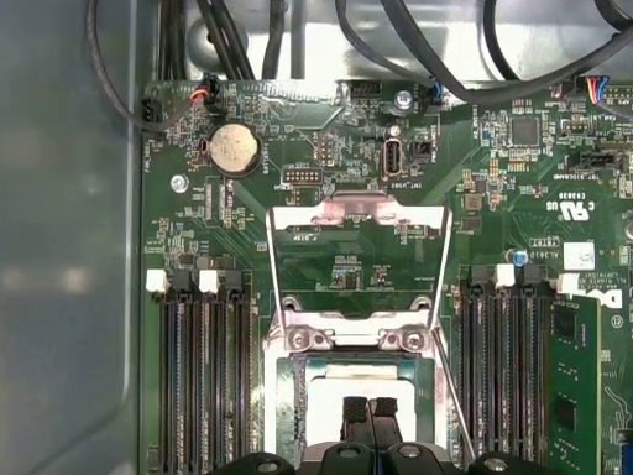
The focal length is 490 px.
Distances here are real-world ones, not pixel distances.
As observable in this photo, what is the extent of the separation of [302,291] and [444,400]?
0.07 m

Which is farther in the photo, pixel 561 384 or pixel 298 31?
pixel 298 31

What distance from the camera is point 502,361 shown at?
7.82 inches

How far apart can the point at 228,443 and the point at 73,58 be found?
15.5 centimetres

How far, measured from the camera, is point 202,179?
0.686ft

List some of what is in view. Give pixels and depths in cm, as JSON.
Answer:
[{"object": "green motherboard", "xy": [320, 149], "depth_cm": 20.7}]

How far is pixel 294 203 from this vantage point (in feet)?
0.67

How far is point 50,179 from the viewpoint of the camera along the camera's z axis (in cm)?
15.0

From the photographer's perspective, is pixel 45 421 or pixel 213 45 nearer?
pixel 45 421

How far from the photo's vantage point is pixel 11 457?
0.442 feet

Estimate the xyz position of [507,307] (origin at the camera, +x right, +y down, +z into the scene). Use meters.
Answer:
(0.078, 0.029, 0.198)

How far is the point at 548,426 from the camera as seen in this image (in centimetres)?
19.2

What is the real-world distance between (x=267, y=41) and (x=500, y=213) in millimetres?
130

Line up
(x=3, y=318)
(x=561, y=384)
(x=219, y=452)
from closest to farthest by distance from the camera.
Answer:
(x=3, y=318)
(x=561, y=384)
(x=219, y=452)

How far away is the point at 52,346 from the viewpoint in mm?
152

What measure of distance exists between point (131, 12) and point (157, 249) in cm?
9.8

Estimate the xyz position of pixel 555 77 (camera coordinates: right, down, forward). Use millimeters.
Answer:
(98, -65, 193)

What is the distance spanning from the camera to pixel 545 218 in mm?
201
